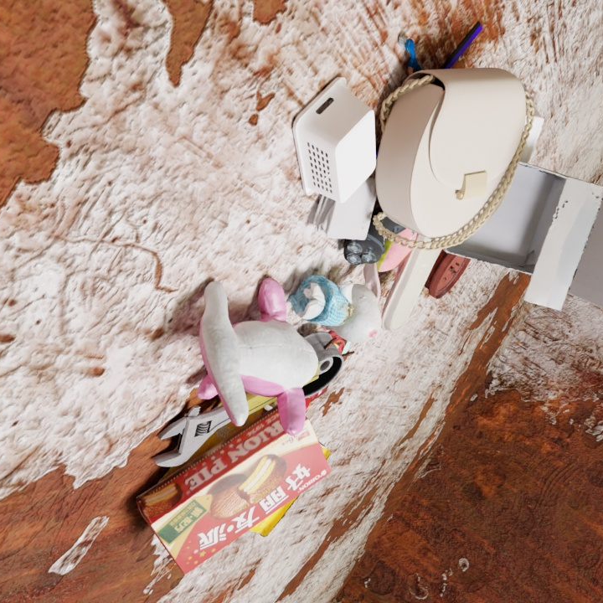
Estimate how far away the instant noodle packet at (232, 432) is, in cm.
107.6
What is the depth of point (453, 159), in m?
0.911
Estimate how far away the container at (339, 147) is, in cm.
81.9
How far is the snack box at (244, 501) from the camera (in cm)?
100.6
